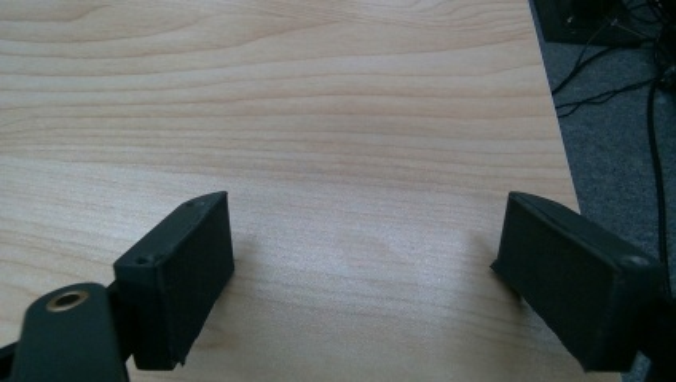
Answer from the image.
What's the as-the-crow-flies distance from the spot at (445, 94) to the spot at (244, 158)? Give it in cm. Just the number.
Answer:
8.1
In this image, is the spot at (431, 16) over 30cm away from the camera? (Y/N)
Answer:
N
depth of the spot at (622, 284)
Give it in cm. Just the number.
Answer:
5.7
